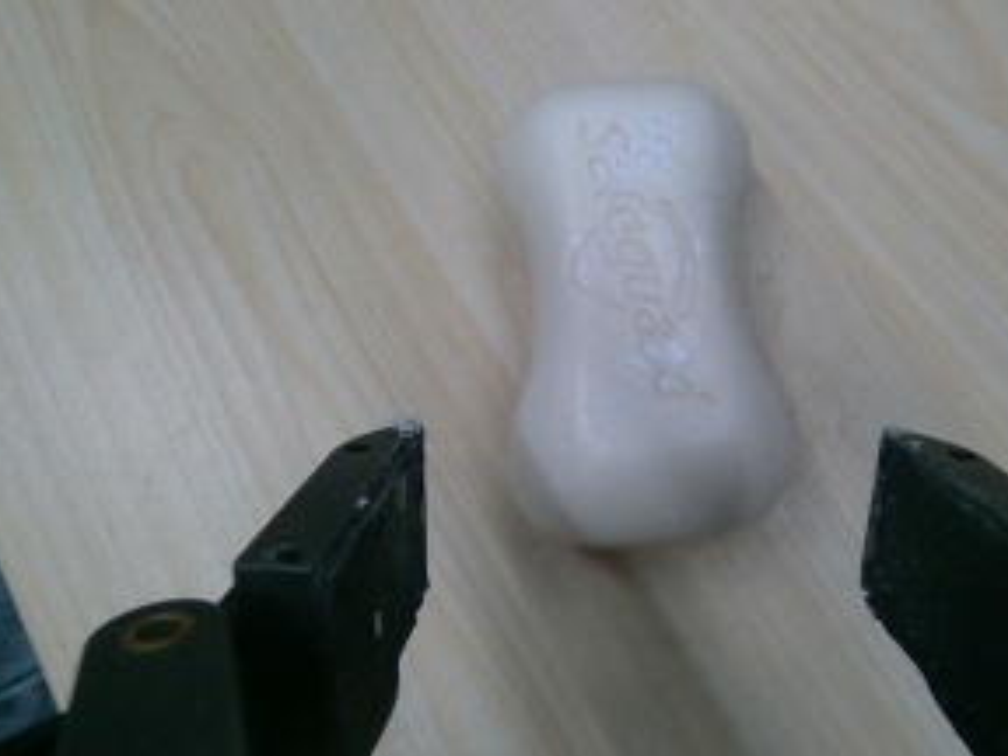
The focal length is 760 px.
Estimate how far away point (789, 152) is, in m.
0.174
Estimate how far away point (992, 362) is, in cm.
16.1
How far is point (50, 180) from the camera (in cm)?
17.4
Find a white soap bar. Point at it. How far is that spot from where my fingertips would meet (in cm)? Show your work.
Where the fingertips would meet: at (633, 463), depth ≈ 11.2 cm
White soap bar: at (652, 439), depth ≈ 13.3 cm
Forward = object depth − fingertip depth = 13.3 − 11.2 = 2.1 cm
Right of the fingertips ≈ 0.5 cm
Down from the fingertips ≈ -0.3 cm
Distance = √(forward² + right² + down²) = √(2.1² + 0.5² + (-0.3)²) = 2.2 cm
